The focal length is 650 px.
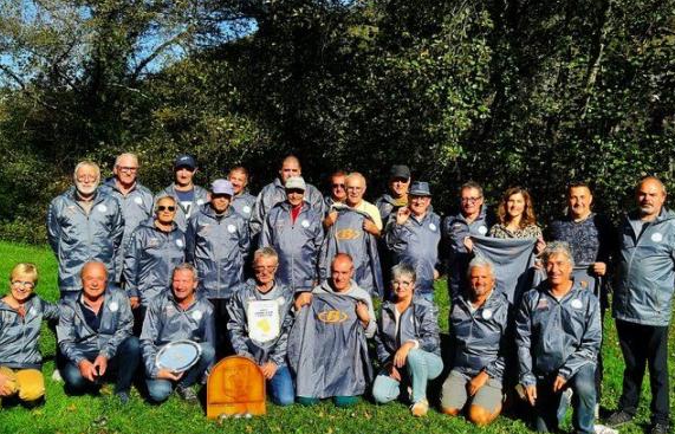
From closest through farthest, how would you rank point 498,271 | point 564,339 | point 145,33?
point 564,339
point 498,271
point 145,33

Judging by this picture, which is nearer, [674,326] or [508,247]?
[508,247]

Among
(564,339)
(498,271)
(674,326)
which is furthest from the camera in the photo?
(674,326)

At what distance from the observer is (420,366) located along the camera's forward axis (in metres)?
6.07

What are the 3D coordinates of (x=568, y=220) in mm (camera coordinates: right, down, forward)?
(2153, 33, 5996)

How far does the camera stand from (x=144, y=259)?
21.8 feet

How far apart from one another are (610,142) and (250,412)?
6.48m

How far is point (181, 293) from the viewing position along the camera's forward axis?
20.6ft

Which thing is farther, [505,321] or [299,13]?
[299,13]

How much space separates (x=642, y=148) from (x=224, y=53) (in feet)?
28.4

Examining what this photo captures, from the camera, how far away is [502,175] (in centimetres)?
1087

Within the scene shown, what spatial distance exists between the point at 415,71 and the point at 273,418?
5395 mm

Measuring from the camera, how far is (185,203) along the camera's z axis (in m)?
7.39

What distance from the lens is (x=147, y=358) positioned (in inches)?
240

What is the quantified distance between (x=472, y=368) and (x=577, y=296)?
123cm

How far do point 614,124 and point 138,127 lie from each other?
1360 centimetres

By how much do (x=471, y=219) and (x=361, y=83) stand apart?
4585 mm

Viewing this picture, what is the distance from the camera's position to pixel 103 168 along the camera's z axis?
18.3 m

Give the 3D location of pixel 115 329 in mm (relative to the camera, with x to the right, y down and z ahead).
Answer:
(-2116, 1071, 6224)

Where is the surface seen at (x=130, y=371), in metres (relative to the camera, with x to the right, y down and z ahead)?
(-1.95, 1.46, 6.15)

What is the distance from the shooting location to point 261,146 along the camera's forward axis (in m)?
12.5

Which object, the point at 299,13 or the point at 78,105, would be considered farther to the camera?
the point at 78,105

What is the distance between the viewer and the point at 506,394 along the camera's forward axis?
19.8 feet
